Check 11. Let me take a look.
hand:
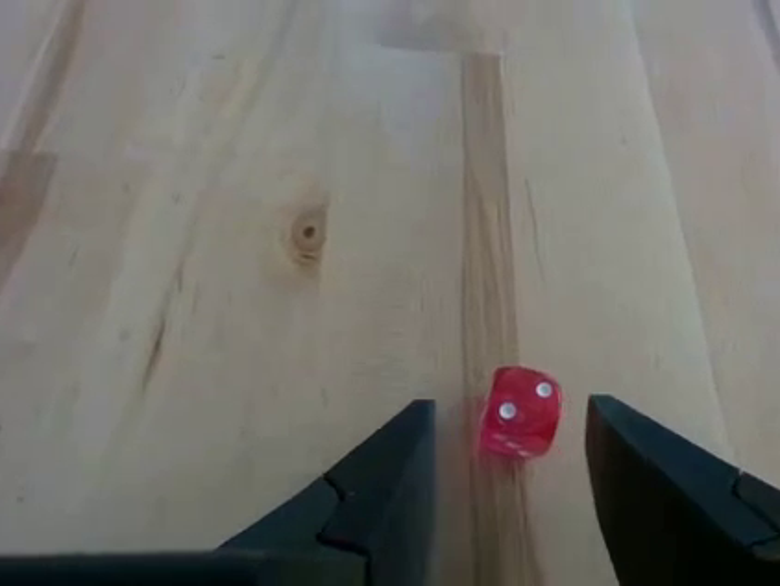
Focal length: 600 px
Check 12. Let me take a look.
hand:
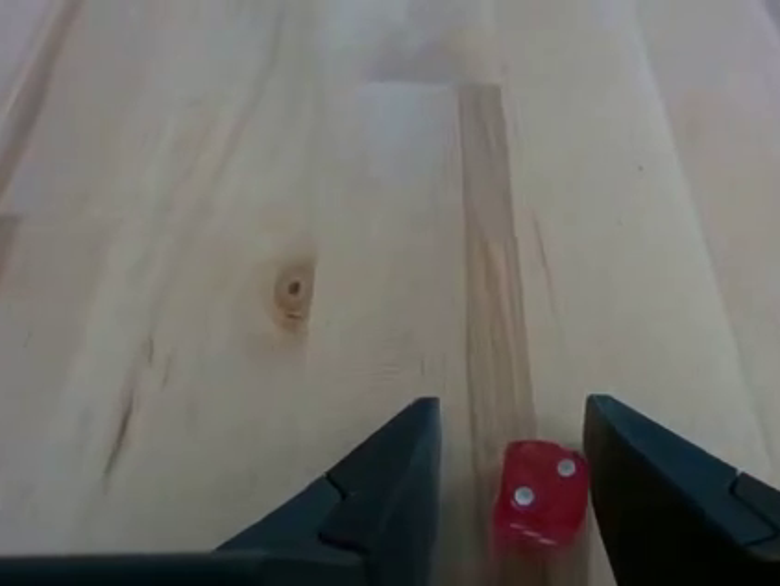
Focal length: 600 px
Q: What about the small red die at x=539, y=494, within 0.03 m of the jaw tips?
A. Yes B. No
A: A.
